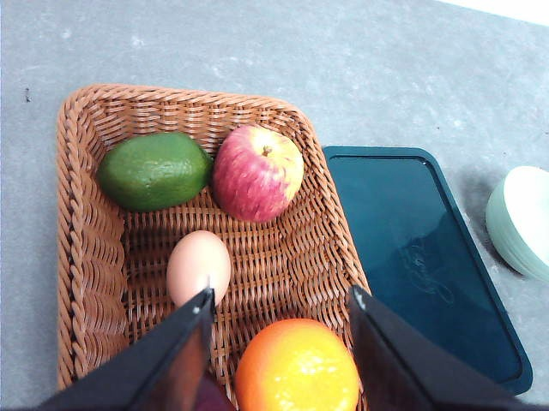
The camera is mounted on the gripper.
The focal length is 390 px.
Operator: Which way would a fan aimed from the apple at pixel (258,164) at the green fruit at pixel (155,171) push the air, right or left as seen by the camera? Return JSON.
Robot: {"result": "left"}
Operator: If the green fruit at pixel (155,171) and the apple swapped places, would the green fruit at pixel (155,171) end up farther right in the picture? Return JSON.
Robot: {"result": "yes"}
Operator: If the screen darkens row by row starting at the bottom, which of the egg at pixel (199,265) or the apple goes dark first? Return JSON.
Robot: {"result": "the egg"}
